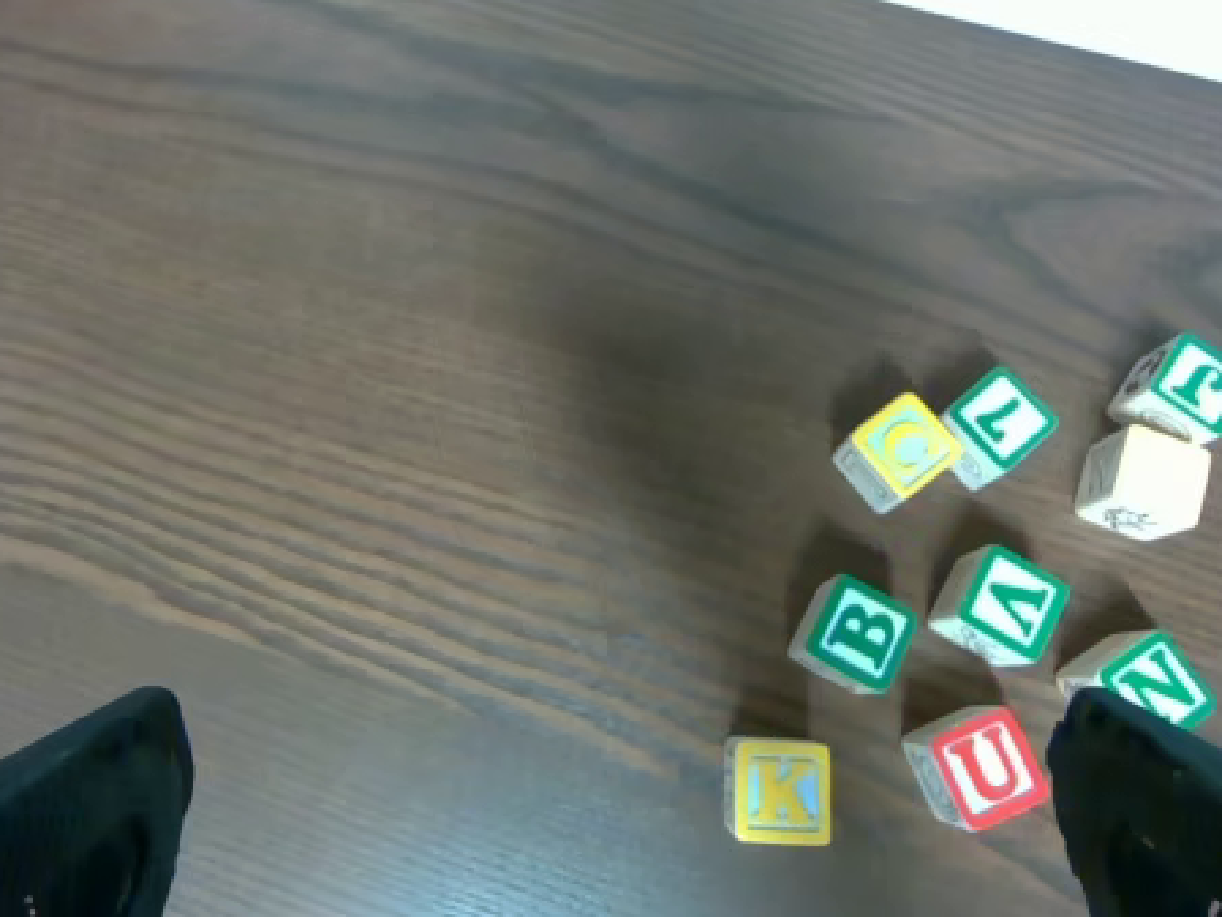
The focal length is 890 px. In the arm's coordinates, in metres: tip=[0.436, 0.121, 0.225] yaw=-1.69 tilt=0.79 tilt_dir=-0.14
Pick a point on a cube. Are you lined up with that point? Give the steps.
Cube: at (967, 752)
Where the gripper would land if lowered straight down: (601, 734)
Error right in the image ≈ 0.117 m
Error up in the image ≈ -0.005 m
Image right, in the arm's axes = (cos(yaw), sin(yaw)) = (cos(-1.69), sin(-1.69)) = (-0.119, -0.993)
Image up, in the arm's axes = (-sin(yaw), cos(yaw)) = (0.993, -0.119)
Move = error right × image right + error up × image up = 0.117 × (-0.119, -0.993) + (-0.005) × (0.993, -0.119) = (-0.019, -0.116) m
New position = tip + move = (0.436, 0.121) + (-0.019, -0.116) = (0.417, 0.005) m
Length of the move = √((-0.019)² + (-0.116)²) = 0.118 m
Lined up (within 0.02 m)? 0.118 ≥ 0.02, so no
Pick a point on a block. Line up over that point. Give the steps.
Block: at (1147, 469)
Where the gripper would land if lowered straight down: (601, 734)
Error right in the image ≈ 0.190 m
Error up in the image ≈ 0.089 m
Image right, in the arm's axes = (cos(yaw), sin(yaw)) = (cos(-1.69), sin(-1.69)) = (-0.119, -0.993)
Image up, in the arm's axes = (-sin(yaw), cos(yaw)) = (0.993, -0.119)
Move = error right × image right + error up × image up = 0.190 × (-0.119, -0.993) + 0.089 × (0.993, -0.119) = (0.066, -0.199) m
New position = tip + move = (0.436, 0.121) + (0.066, -0.199) = (0.502, -0.078) m
Length of the move = √(0.066² + (-0.199)²) = 0.210 m
Lined up before the move (within 0.02 m)? 0.210 ≥ 0.02, so no
